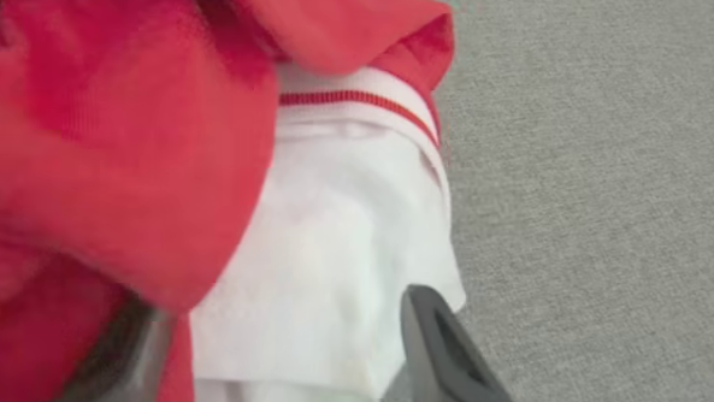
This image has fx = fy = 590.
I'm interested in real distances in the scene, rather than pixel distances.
distance the spot at pixel (547, 370) to the spot at pixel (369, 108): 93 mm
distance the spot at pixel (527, 207) to the spot at pixel (668, 141): 79 mm
distance the spot at pixel (591, 155) to the spot at pixel (495, 189): 46 mm
viewer distance to the spot at pixel (369, 108): 139 mm
closer to camera (the spot at pixel (547, 370) vs the spot at pixel (495, 189)): the spot at pixel (547, 370)
closer to camera (the spot at pixel (639, 36) vs the spot at pixel (591, 155)): the spot at pixel (591, 155)
